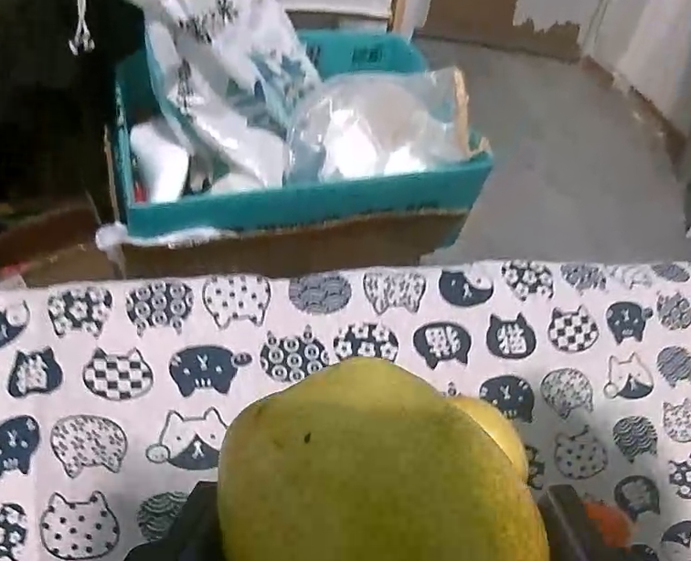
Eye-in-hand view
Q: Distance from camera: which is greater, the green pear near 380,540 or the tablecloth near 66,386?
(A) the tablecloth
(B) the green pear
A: A
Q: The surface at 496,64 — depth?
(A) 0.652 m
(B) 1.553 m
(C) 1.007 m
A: B
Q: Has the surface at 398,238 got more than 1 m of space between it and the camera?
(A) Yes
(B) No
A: B
